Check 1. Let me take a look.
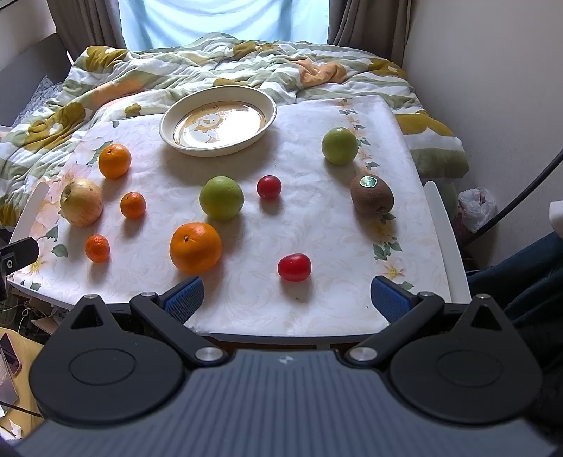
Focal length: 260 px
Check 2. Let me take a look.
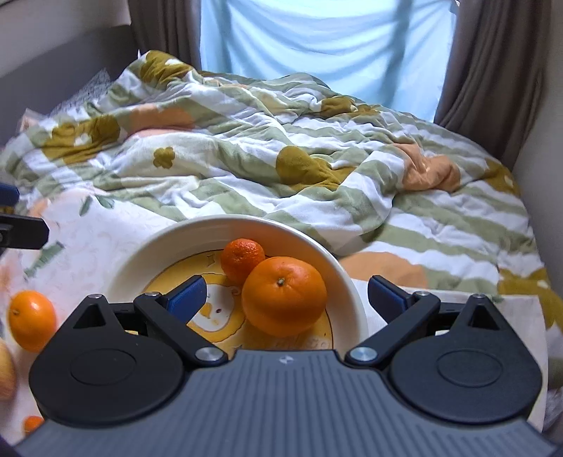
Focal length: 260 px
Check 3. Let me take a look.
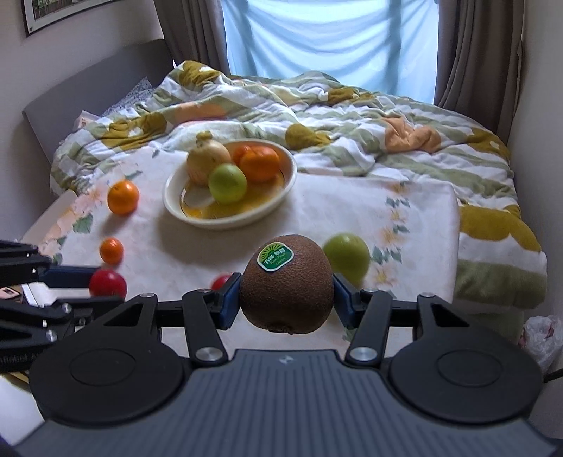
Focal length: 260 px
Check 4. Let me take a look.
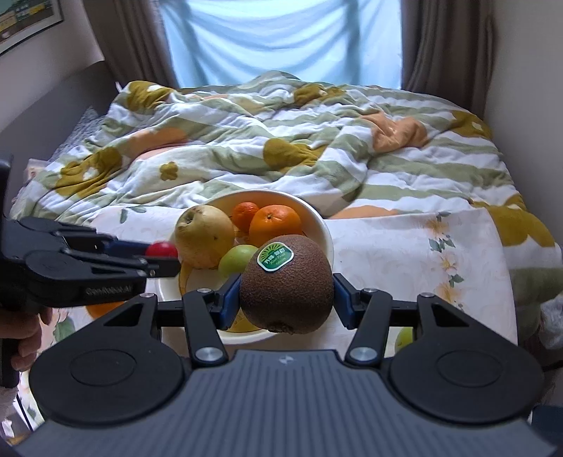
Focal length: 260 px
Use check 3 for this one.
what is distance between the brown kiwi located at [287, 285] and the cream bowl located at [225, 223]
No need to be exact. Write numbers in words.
twenty centimetres
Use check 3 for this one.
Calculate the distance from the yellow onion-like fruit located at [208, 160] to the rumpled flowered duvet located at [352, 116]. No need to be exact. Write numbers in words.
seventy-four centimetres
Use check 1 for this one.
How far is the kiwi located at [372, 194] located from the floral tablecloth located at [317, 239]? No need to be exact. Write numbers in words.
nine centimetres
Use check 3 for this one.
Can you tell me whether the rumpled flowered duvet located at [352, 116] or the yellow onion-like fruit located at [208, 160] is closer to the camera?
the yellow onion-like fruit
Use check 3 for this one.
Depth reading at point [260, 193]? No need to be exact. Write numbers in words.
thirty-seven centimetres
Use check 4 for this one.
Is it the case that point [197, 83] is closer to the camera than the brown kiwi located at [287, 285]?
nope
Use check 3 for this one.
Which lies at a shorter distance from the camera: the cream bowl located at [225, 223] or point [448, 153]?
the cream bowl located at [225, 223]
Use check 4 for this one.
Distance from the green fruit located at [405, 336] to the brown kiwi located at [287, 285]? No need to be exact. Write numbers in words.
fourteen centimetres
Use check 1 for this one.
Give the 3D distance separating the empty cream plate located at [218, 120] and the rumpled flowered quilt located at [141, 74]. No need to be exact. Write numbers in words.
seventy-two centimetres
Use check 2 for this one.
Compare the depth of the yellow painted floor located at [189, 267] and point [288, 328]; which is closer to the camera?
point [288, 328]
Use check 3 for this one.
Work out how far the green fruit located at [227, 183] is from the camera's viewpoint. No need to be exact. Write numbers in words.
thirty-three centimetres
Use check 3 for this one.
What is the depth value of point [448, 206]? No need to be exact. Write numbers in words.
thirty-one centimetres
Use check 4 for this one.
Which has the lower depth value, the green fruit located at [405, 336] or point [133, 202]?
the green fruit located at [405, 336]
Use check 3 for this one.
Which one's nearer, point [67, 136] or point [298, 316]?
point [298, 316]
